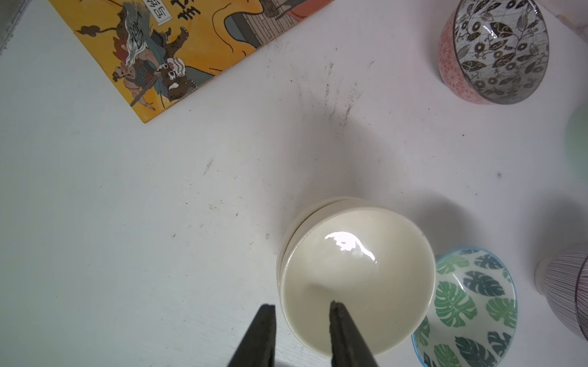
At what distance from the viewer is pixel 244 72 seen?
238mm

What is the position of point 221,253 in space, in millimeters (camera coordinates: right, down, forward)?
(-71, 64, 234)

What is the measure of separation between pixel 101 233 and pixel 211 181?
0.103 metres

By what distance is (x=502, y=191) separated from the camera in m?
0.289

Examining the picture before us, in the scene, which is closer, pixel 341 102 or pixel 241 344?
pixel 241 344

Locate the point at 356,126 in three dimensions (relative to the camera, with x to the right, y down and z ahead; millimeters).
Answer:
(69, -59, 257)

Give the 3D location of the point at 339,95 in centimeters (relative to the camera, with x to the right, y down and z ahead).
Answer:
(5.0, -9.0, 25.4)

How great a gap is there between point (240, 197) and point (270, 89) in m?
0.108

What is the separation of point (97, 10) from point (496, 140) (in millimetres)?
440

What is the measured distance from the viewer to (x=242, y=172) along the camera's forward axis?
0.779 feet

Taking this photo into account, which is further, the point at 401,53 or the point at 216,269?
the point at 401,53

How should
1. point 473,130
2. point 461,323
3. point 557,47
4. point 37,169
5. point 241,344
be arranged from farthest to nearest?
1. point 557,47
2. point 473,130
3. point 461,323
4. point 37,169
5. point 241,344

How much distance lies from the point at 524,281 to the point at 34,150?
55.0cm

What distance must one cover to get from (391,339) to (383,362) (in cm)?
11.9

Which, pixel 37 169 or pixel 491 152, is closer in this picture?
pixel 37 169

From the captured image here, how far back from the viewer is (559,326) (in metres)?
0.302

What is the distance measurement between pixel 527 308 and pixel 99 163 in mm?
514

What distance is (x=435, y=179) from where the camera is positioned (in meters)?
0.273

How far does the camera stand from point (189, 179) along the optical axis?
0.753 feet

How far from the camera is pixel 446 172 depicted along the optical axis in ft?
0.903

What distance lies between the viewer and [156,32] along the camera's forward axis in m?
0.216

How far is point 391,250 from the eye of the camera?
186 mm

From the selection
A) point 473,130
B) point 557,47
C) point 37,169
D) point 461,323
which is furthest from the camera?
point 557,47
